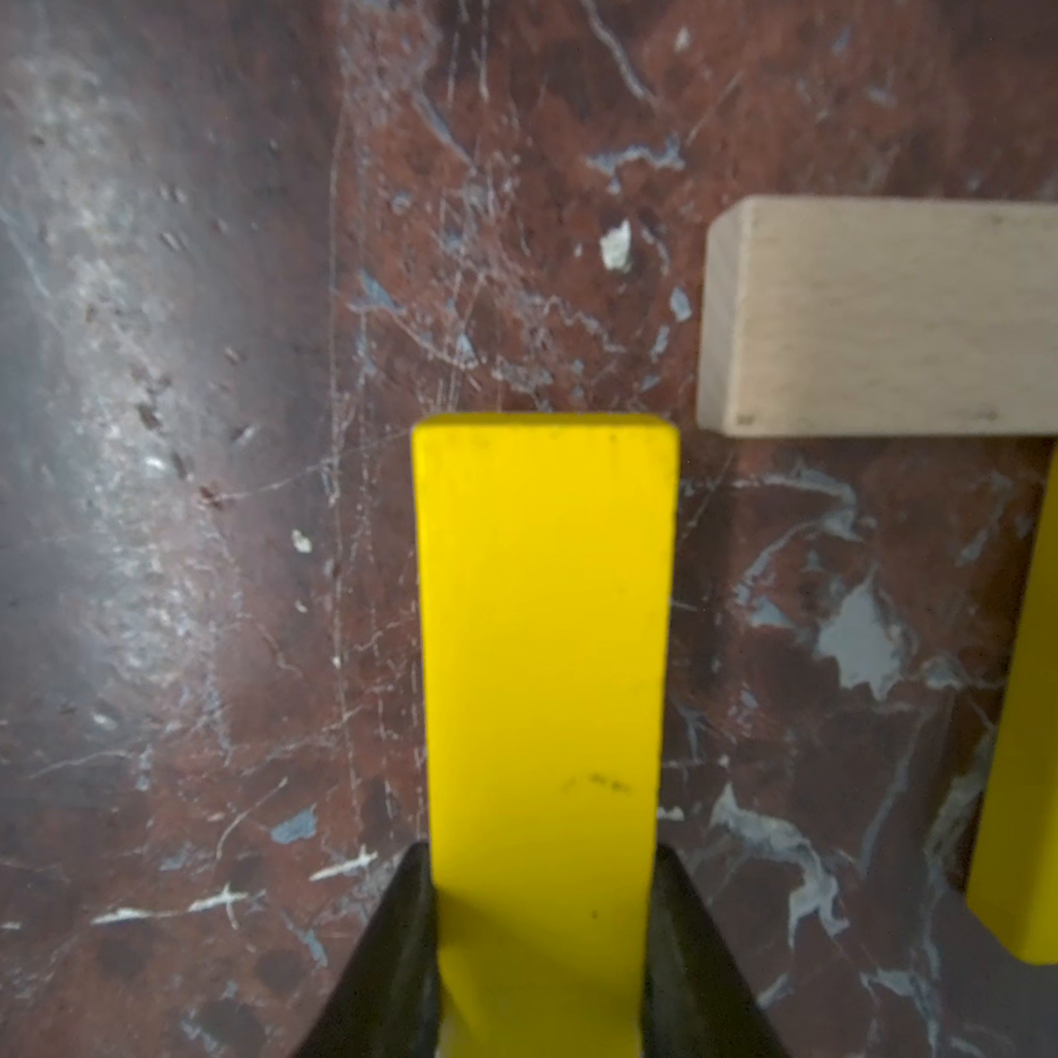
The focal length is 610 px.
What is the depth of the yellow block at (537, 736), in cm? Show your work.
Physical span ≈ 2.9 cm
Opposite edges: (426, 736), (661, 736)
Span in pixels = 661 - 426 = 235 px
Distance = focal length × physical span / span in pixels = 610 × 2.9 / 235 = 7.5 cm
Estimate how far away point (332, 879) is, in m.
0.112
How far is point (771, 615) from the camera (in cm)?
10.7
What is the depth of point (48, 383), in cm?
8.9
